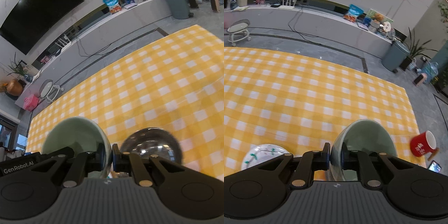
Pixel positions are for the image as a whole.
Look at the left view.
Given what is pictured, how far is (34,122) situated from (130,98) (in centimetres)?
66.9

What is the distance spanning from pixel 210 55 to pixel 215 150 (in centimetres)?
30.9

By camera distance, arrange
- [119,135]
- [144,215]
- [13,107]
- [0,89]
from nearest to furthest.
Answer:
[144,215], [119,135], [0,89], [13,107]

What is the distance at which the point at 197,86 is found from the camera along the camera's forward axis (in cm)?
29.9

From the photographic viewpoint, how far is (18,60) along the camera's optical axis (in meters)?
1.598

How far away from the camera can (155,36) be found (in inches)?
44.62

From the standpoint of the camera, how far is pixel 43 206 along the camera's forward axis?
0.035 m

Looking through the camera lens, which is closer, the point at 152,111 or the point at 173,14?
the point at 152,111

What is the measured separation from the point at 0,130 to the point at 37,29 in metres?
2.252

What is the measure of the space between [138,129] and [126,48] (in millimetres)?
1196

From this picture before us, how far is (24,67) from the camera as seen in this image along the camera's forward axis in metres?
1.690

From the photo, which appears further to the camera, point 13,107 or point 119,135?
point 13,107

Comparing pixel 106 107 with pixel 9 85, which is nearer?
pixel 106 107

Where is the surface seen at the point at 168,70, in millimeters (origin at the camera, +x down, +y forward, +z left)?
(-136, 377, -185)

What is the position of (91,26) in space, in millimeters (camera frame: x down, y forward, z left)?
(-1133, 1427, 264)

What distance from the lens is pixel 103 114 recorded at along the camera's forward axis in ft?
1.438

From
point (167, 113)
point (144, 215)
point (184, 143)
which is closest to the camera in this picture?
point (144, 215)

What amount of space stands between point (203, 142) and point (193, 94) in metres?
0.134

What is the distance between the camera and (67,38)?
1510 millimetres

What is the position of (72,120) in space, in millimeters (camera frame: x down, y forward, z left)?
(10, 140, 44)

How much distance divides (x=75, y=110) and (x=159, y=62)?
0.388m

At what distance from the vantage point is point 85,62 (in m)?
1.627

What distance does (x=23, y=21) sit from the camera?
1068 millimetres
